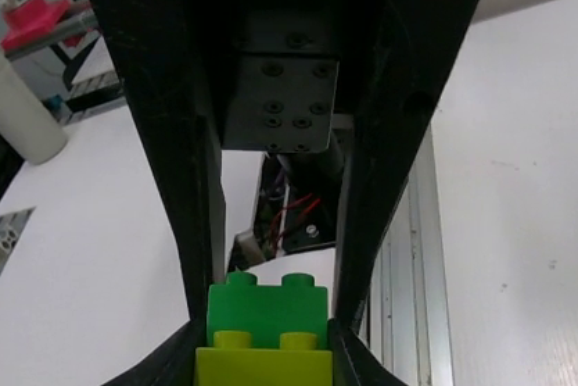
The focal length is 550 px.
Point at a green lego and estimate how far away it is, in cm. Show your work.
Pixel: (268, 313)
Endpoints: (208, 309), (328, 312)
Apparent size = √((328 − 208)² + (312 − 309)²) = 120 px
Real size ≈ 3.1 cm
Depth = focal length × real size / apparent size = 550 × 3.1 / 120 = 14.2 cm
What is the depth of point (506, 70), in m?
0.597
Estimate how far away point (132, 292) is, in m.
0.599
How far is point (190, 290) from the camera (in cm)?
15.6
